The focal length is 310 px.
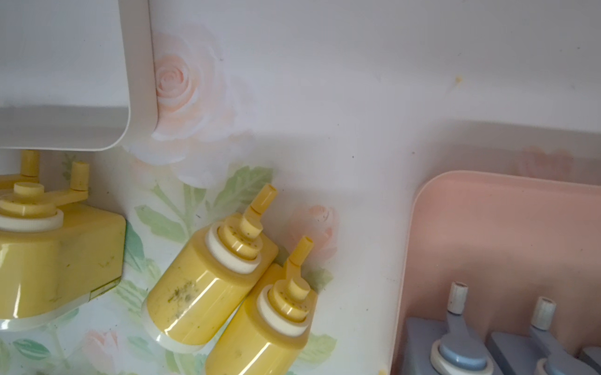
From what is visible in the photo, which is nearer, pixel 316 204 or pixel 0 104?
pixel 316 204

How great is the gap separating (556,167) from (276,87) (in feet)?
0.684

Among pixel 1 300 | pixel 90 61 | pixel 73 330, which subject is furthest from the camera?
pixel 73 330

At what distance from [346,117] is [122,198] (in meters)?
0.193

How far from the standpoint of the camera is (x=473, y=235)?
0.730 feet

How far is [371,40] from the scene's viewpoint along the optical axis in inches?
8.78

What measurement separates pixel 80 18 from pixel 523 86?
32.3 cm

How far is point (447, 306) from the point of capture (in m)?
0.232

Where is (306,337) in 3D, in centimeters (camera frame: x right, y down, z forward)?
(0.4, 8.9, 19.2)

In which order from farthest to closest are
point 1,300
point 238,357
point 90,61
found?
point 90,61 > point 1,300 > point 238,357

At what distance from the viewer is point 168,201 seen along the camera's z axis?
10.47 inches

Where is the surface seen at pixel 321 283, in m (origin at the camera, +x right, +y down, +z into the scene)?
(0.018, 0.074, 0.251)

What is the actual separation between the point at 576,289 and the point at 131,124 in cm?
33.6

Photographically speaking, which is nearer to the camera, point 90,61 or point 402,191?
point 402,191

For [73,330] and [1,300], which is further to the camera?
[73,330]

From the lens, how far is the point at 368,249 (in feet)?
0.788

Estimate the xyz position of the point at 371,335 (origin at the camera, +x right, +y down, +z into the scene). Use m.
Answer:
(0.059, 0.115, 0.248)

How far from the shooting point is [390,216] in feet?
0.768

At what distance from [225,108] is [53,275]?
0.154 metres

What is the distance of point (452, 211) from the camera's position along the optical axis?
0.223m

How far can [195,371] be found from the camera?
282mm

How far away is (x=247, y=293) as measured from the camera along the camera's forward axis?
0.633ft

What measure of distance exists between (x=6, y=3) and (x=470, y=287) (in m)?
0.405
